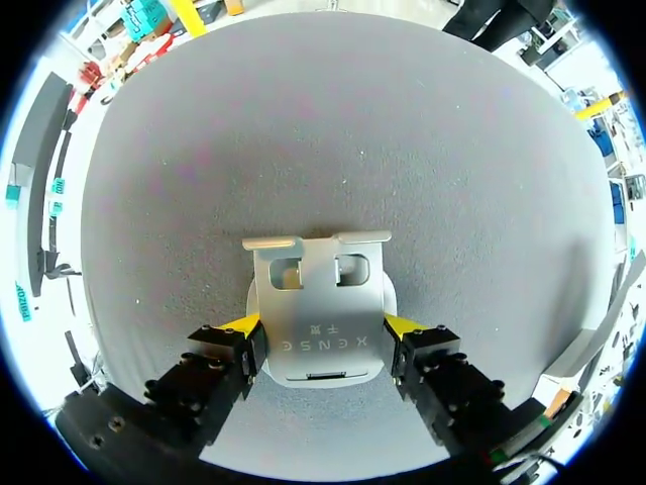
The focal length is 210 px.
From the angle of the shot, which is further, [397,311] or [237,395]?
[397,311]

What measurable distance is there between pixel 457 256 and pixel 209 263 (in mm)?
149

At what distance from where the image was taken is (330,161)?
112 millimetres

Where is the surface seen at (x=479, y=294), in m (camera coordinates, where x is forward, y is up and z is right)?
(0.113, -0.039, 0.106)

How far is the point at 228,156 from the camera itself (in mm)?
111

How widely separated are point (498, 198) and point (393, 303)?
11.0 centimetres

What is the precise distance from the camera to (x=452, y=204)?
0.374 ft

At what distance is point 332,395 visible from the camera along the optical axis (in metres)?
0.109

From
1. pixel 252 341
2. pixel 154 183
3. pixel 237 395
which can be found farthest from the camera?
pixel 154 183

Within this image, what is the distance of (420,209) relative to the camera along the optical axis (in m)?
0.113

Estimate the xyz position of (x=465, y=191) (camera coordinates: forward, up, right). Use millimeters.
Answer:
(114, 30, 92)

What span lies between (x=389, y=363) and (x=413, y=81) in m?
0.180

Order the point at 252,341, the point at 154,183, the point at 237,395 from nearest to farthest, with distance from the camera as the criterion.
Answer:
the point at 237,395 → the point at 252,341 → the point at 154,183

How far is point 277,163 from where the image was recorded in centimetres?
11.2

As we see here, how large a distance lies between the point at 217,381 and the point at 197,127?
5.65 inches

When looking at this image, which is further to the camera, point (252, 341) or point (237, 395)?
point (252, 341)

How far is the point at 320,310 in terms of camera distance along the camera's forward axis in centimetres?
9.4

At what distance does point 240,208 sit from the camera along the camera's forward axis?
0.110 m

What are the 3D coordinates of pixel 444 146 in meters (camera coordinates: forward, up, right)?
(0.115, 0.060, 0.079)

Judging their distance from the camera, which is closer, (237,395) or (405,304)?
(237,395)

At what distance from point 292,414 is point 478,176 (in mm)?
209

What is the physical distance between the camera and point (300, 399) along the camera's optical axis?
10.8cm

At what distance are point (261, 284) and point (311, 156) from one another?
0.238 feet
